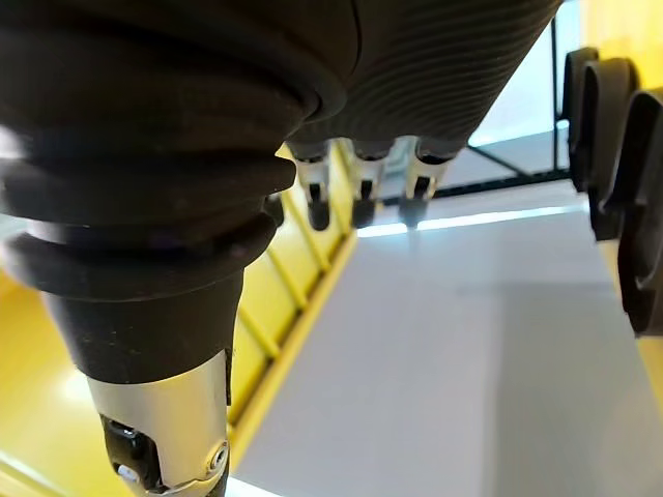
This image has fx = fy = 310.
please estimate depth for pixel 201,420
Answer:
Looks like 8.6 cm.
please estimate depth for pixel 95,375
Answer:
Looks like 6.9 cm.
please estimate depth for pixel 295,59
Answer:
Looks like 5.5 cm.
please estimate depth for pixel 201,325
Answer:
Looks like 7.1 cm.
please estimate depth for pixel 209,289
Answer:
Looks like 6.8 cm.
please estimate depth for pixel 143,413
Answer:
Looks like 7.7 cm.
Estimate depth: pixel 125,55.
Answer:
Roughly 4.2 cm from the viewpoint.
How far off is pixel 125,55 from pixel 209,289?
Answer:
Close to 4.3 cm.
